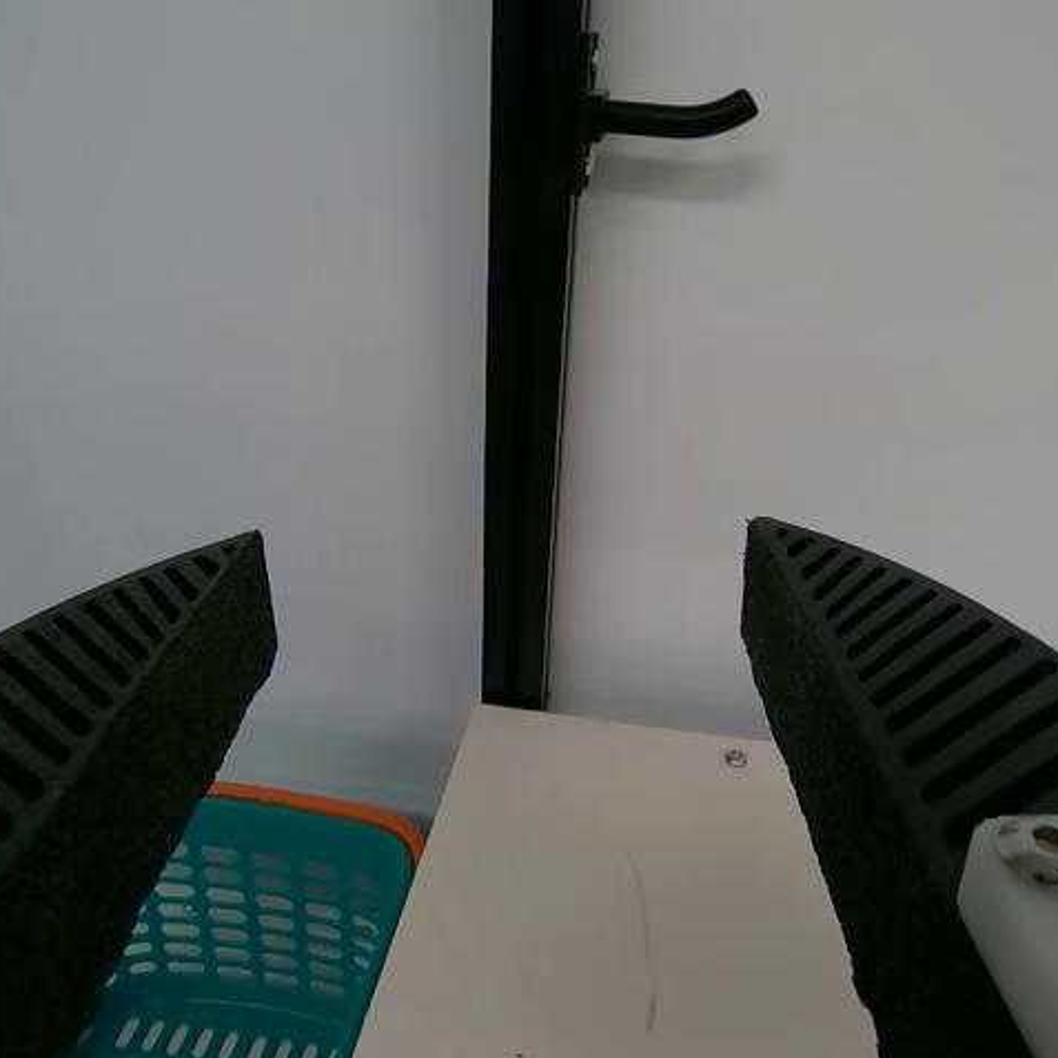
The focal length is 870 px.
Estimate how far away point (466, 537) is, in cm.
56.0
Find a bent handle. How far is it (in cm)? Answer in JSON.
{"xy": [677, 120], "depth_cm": 40.5}
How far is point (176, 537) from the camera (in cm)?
57.9
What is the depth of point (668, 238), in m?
0.463
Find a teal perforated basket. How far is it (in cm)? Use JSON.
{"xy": [262, 890], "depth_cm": 56.5}
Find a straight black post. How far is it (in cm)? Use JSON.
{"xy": [526, 333], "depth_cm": 45.1}
